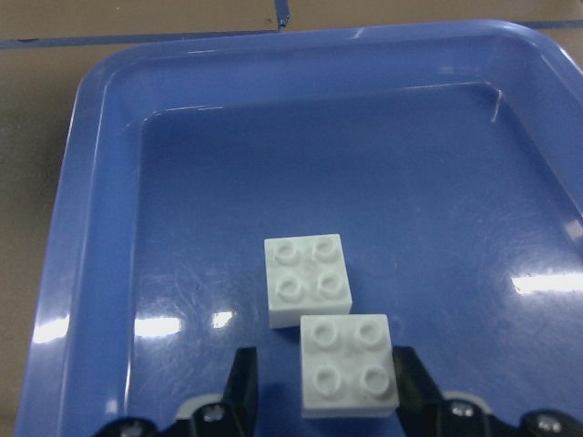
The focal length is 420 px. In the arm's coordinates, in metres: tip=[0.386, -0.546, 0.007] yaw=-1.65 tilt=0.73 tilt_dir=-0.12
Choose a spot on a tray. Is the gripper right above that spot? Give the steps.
Tray: pixel (422, 141)
Spot straight below the gripper: (325, 373)
Error right in the image ≈ 0.060 m
Error up in the image ≈ 0.126 m
Image right, in the arm's axes = (cos(yaw), sin(yaw)) = (cos(-1.65), sin(-1.65)) = (-0.079, -0.997)
Image up, in the arm's axes = (-sin(yaw), cos(yaw)) = (0.997, -0.079)
Move = error right × image right + error up × image up = 0.060 × (-0.079, -0.997) + 0.126 × (0.997, -0.079) = (0.121, -0.070) m
Goal = tip + move = (0.386, -0.546) + (0.121, -0.070) = (0.507, -0.616) m
Distance to move = √(0.121² + (-0.070)²) = 0.140 m
Lined up (within 0.02 m)? 0.140 ≥ 0.02, so no
